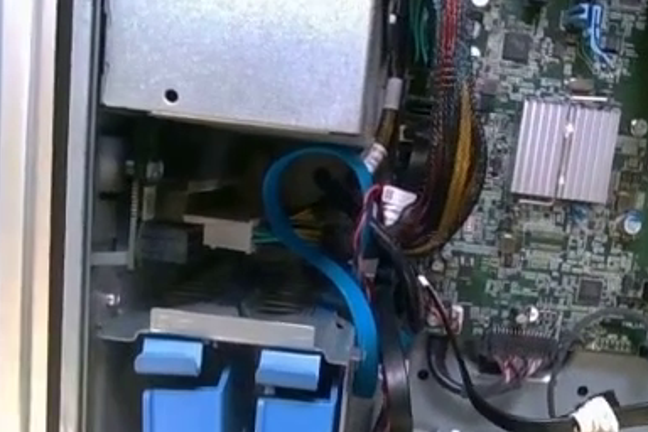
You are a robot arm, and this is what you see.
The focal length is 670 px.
1. Ignore everything else; how wide is the finned silver heatsink @ 567,140? (in mm) Number only.
42
2. Say the depth of the finned silver heatsink @ 567,140. (in mm) Number only.
293
